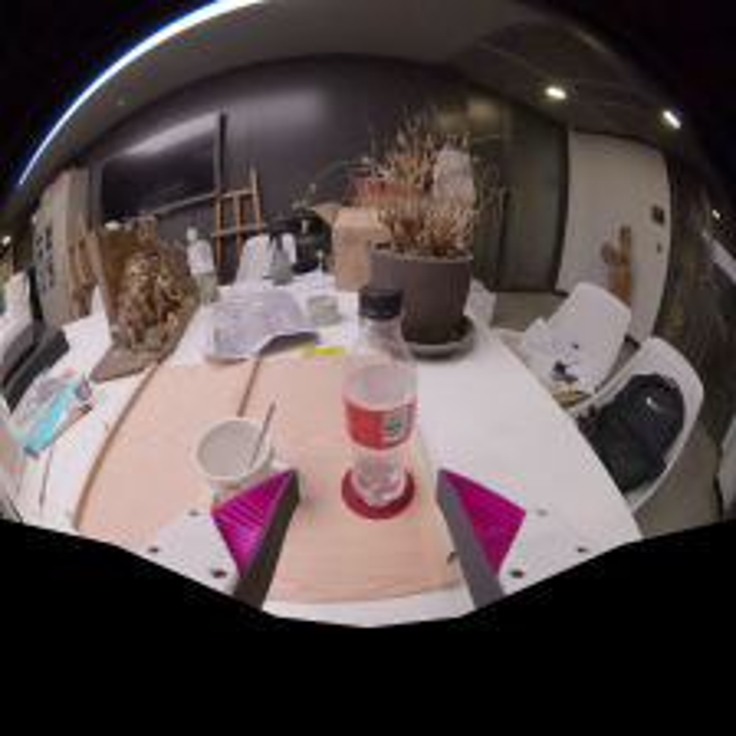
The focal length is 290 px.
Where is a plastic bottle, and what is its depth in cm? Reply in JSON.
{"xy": [379, 392], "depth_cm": 20.7}
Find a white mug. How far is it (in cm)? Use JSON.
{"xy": [225, 455], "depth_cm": 30.2}
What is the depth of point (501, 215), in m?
2.61
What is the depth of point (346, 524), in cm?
29.0
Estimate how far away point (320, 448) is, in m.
0.39
